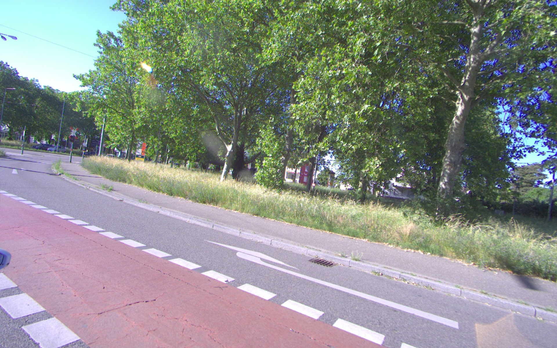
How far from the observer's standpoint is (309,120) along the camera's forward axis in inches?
403

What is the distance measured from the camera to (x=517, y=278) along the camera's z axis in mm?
6162

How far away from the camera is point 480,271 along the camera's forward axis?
638 cm

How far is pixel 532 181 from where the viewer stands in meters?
68.4

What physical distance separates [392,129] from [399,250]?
3.85 meters

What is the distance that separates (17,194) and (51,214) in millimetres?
3532

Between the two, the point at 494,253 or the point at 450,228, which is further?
the point at 450,228

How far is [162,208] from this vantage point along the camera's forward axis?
32.3 feet

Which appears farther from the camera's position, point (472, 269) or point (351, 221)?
point (351, 221)

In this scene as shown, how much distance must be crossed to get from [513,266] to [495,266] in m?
0.33

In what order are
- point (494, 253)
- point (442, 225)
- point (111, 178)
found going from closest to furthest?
point (494, 253)
point (442, 225)
point (111, 178)

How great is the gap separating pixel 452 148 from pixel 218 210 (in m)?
9.29

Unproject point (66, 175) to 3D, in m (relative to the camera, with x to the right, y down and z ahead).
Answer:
(-12.81, -0.34, 17.23)

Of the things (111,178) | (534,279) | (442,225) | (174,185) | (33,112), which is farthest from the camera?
(33,112)

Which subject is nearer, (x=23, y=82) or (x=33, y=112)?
(x=23, y=82)

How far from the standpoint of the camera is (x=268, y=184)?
17.6 metres

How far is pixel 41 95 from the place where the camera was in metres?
71.8

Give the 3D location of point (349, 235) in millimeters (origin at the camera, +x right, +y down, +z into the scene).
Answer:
(2066, 1543, 8501)

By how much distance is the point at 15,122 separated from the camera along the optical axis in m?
65.7

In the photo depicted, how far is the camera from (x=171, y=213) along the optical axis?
30.4 ft

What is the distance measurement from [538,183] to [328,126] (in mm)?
82360

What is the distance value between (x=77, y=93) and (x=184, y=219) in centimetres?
2731

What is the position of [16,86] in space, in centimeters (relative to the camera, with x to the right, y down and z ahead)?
(-6012, -2086, 6544)
